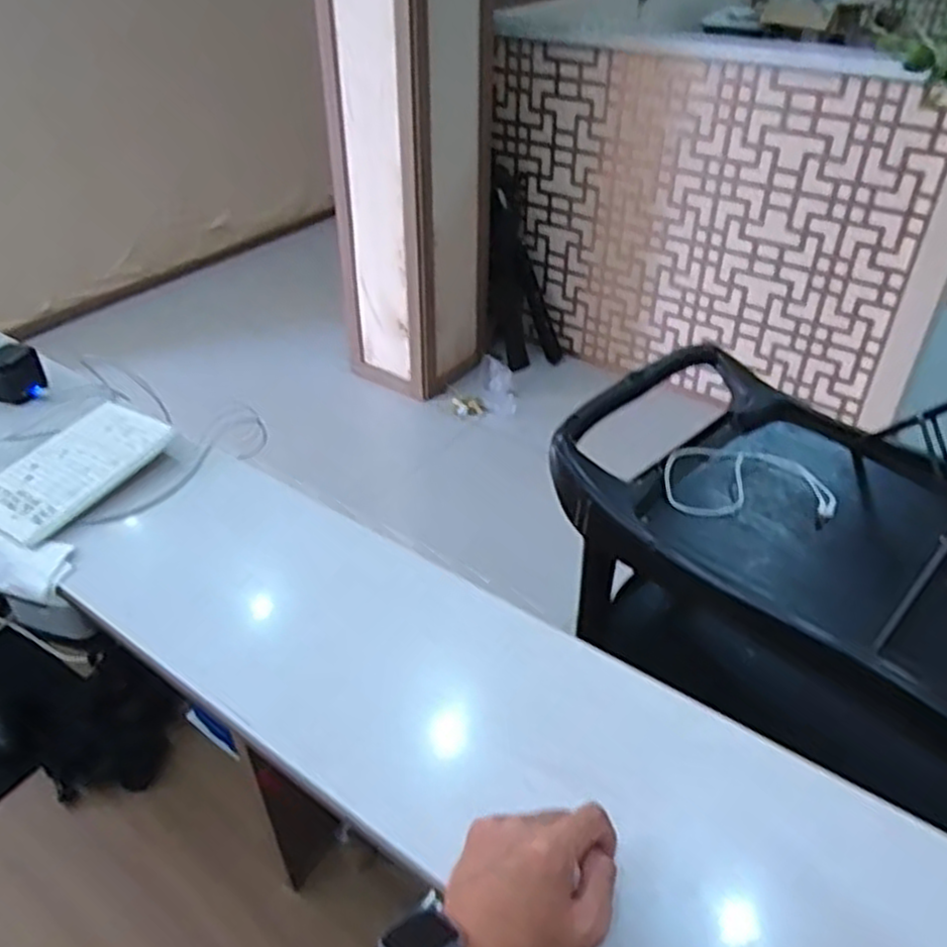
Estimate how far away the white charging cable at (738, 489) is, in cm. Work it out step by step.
Edges: (664, 488), (836, 496)
Actual size ≈ 26.9 cm
Size in pixels = √((836 − 664)² + (496 − 488)²) = 172 px
Focal length ≈ 770 px
Distance = focal length × actual size / size in pixels = 770 × 26.9 / 172 = 120.4 cm
